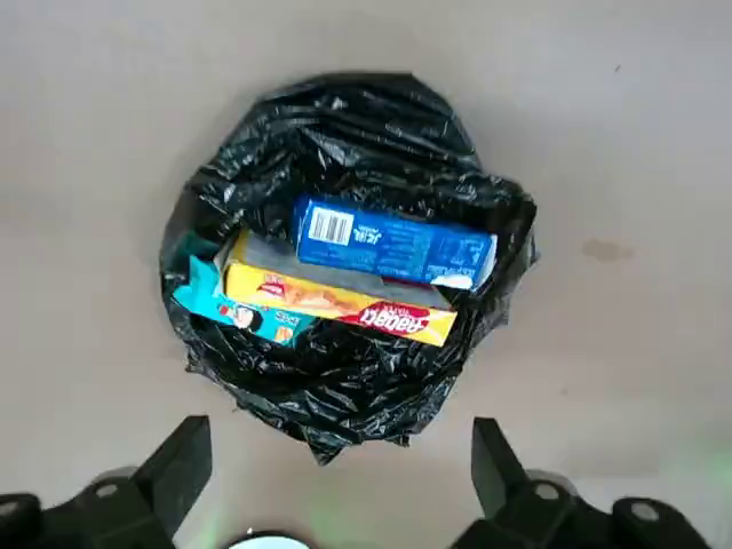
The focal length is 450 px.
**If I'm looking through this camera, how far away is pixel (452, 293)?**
0.462 m.

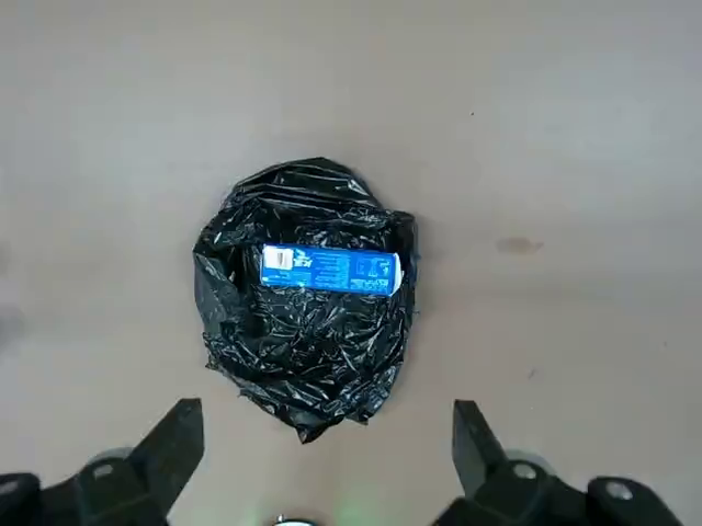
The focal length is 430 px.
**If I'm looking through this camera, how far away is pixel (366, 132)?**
0.587 m.

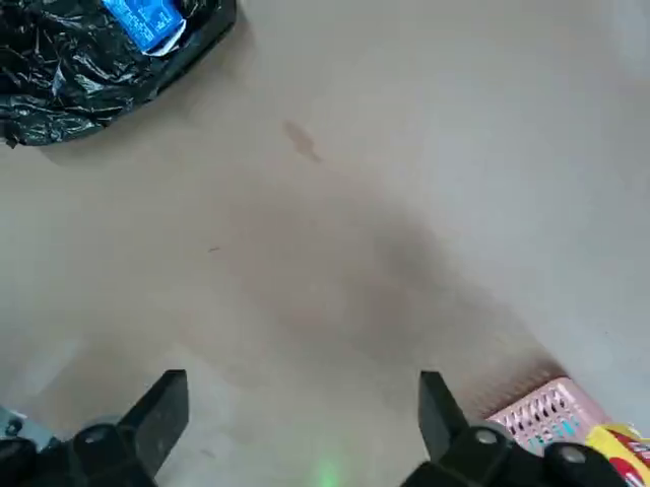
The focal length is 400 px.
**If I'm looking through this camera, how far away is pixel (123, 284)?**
0.604 m.

